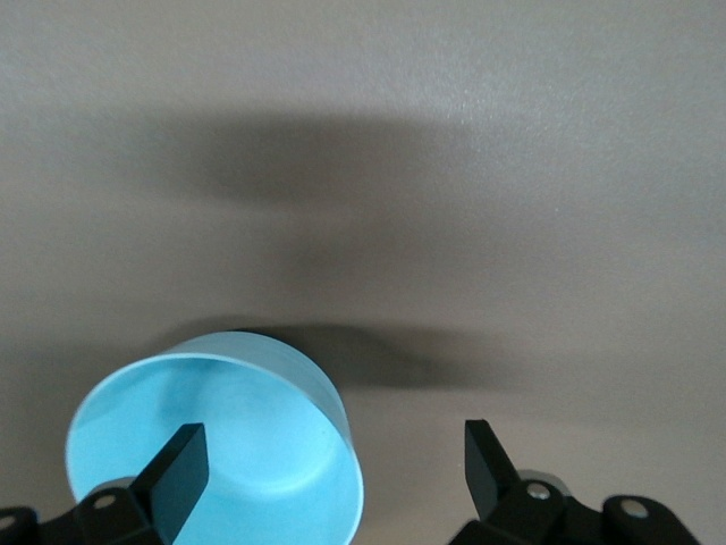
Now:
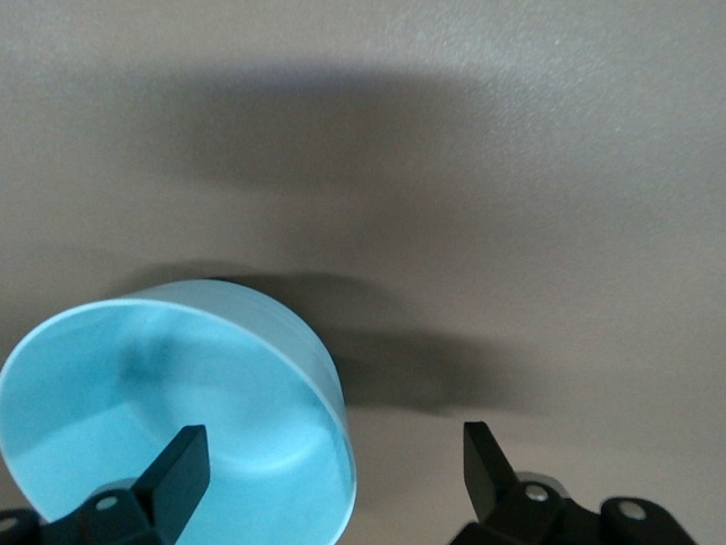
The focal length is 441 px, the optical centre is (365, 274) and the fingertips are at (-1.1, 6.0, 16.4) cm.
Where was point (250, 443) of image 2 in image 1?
[271, 467]
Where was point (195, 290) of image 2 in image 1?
[218, 340]
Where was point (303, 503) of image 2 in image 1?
[319, 518]
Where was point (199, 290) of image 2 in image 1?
[221, 340]
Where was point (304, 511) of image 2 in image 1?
[319, 525]
